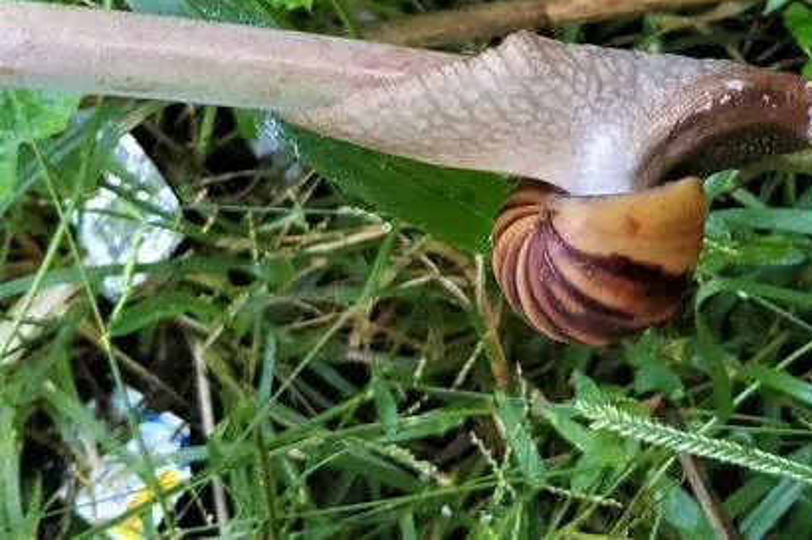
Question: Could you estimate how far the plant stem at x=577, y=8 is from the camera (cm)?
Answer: around 39.1 centimeters

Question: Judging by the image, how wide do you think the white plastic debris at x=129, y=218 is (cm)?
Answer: around 2.1 centimeters

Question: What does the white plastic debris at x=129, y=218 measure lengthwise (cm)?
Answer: around 3.2 centimeters

